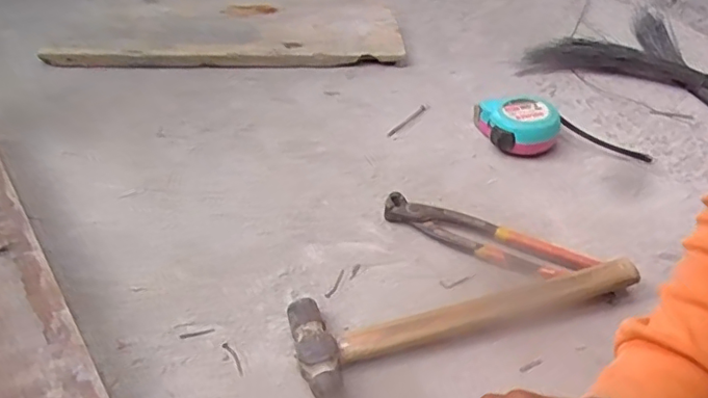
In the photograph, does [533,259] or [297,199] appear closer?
[533,259]

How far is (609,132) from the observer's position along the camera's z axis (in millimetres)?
701

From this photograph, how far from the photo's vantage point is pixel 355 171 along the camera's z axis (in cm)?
62.5

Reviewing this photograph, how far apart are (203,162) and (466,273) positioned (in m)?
0.31

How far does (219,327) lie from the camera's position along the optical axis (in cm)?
48.5

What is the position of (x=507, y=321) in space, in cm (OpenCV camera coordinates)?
(12.4, 9.9, 47.5)

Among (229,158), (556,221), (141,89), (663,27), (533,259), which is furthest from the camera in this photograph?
(663,27)

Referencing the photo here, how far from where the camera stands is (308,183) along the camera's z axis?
615 millimetres

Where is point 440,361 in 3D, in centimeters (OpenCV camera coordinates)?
(6.7, 12.5, 45.9)

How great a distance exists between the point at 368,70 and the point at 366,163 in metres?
0.19

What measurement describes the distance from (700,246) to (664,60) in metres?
0.54

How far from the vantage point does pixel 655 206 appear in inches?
23.39

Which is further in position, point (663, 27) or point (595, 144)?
point (663, 27)

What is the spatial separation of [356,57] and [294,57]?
0.08 m

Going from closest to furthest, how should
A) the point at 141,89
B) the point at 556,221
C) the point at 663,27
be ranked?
the point at 556,221
the point at 141,89
the point at 663,27

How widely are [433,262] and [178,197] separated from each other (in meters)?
0.27

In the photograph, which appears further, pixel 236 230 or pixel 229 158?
pixel 229 158

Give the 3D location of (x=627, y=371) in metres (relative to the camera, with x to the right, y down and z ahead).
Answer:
(0.144, 0.091, 0.311)

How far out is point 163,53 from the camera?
31.34 inches

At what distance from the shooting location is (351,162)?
0.64m

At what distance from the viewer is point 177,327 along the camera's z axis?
0.48m

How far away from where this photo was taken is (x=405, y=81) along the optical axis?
0.76 metres

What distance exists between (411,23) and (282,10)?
19.0 cm
